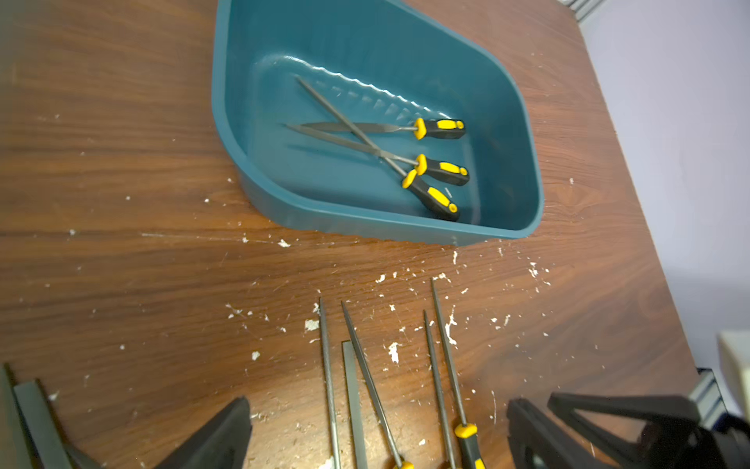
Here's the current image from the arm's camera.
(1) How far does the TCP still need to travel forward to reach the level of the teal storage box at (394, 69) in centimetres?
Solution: 22.0
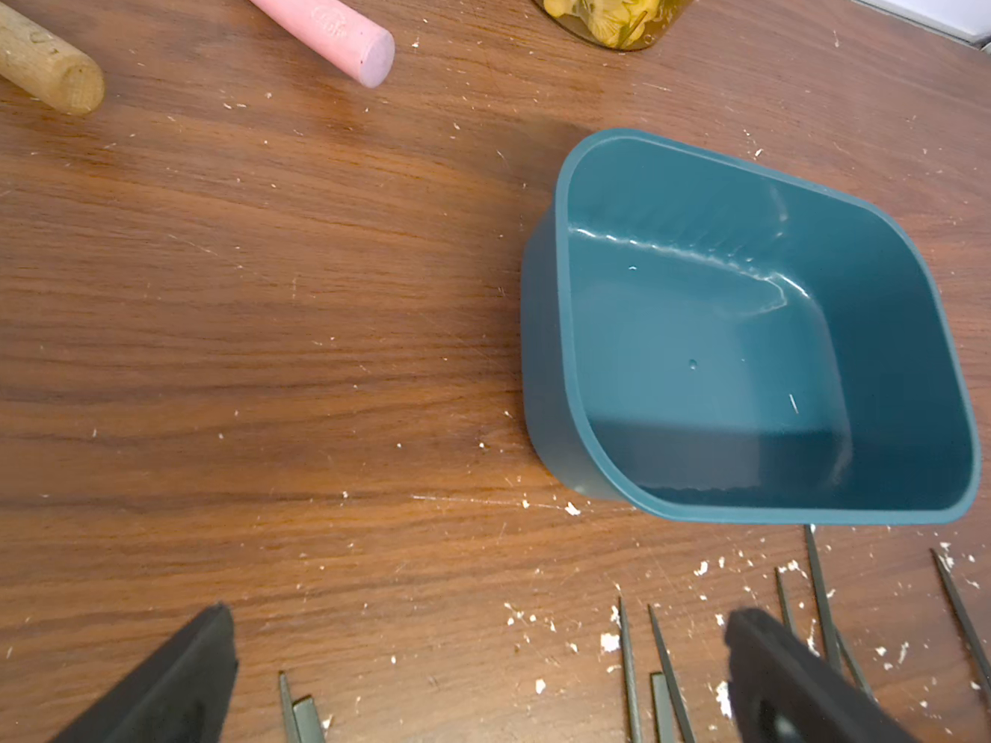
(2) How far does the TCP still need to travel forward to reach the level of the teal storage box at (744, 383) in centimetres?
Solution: 19.3
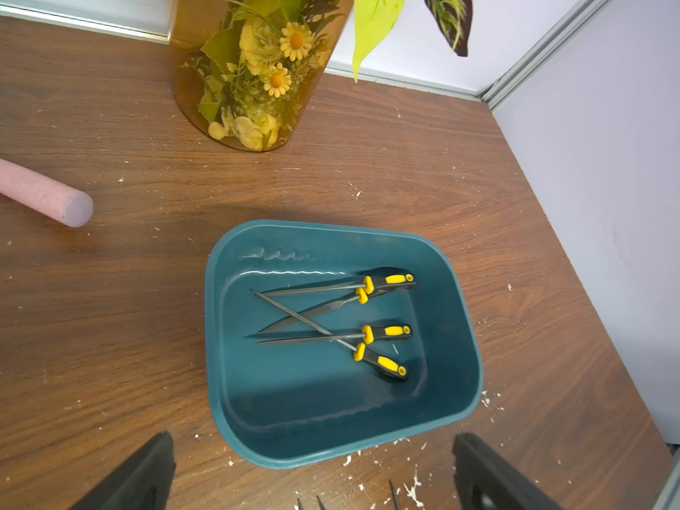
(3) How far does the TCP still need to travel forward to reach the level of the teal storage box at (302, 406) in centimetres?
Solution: 11.7
